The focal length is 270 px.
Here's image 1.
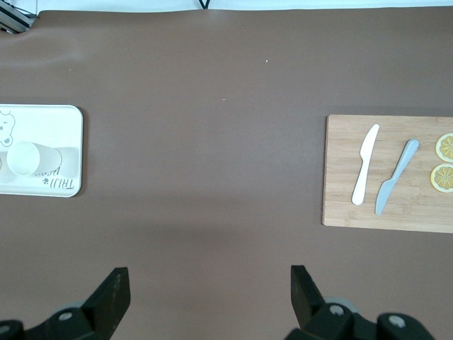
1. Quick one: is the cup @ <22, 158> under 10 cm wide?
Yes.
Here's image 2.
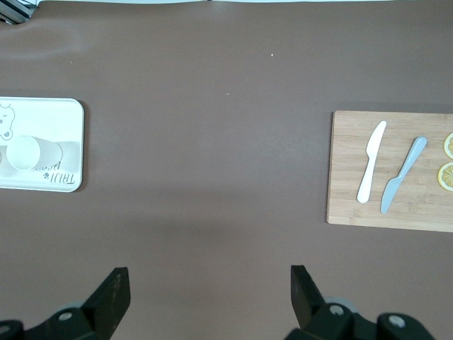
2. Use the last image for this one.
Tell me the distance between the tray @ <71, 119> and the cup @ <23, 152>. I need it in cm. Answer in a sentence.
Between the tray @ <71, 119> and the cup @ <23, 152>, the distance is 12.4 cm.
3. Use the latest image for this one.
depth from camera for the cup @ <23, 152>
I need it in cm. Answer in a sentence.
Looking through the camera, the cup @ <23, 152> is about 57.8 cm away.
